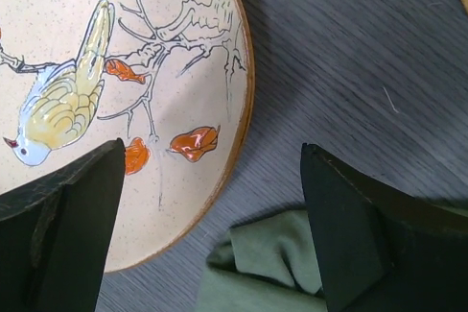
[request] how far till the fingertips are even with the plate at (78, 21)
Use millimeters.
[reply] 62
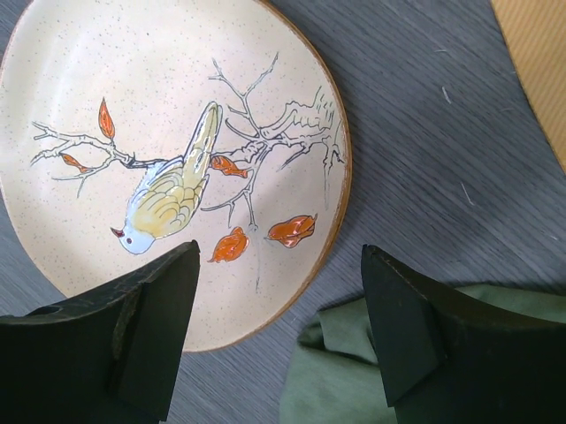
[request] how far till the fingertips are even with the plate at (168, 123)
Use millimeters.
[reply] 73
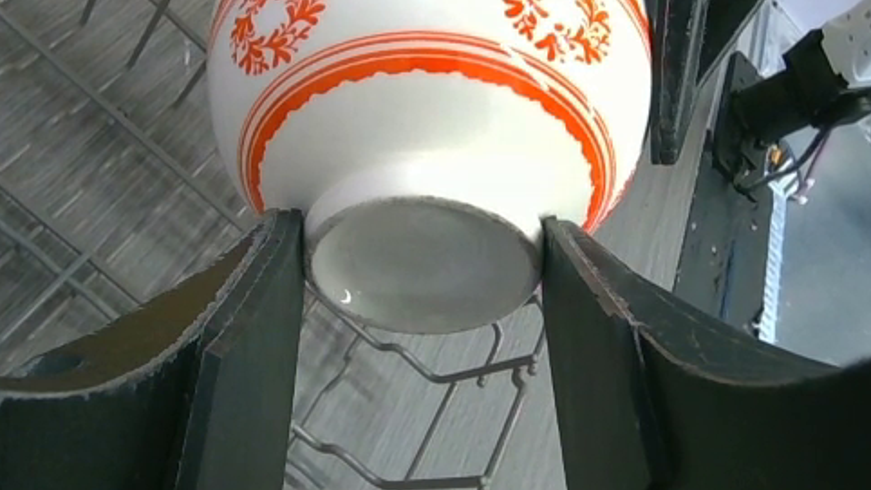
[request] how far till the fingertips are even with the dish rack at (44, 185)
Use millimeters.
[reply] 105
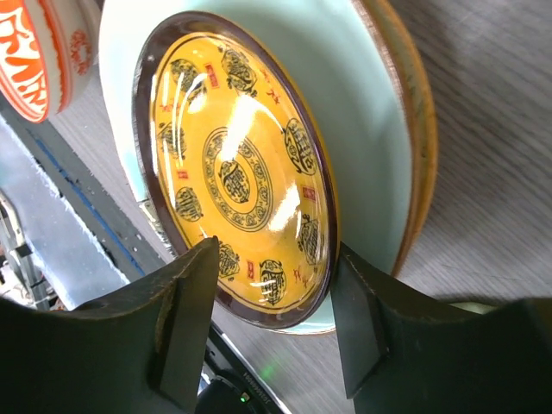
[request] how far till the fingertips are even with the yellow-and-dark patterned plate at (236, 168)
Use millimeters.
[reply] 37
